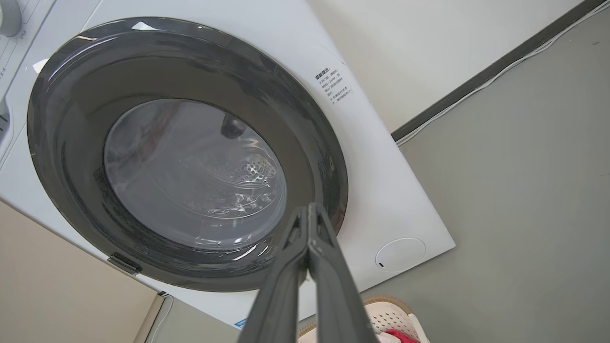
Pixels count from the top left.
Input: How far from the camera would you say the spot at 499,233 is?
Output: The spot at 499,233 sits about 487 mm away.
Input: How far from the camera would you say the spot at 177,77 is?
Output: The spot at 177,77 sits about 278 mm away.
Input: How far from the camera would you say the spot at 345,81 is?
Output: The spot at 345,81 sits about 304 mm away.
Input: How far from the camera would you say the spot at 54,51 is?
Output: The spot at 54,51 sits about 279 mm away.
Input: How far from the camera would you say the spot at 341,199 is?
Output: The spot at 341,199 sits about 370 mm away.
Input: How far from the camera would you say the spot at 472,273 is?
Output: The spot at 472,273 sits about 475 mm away.
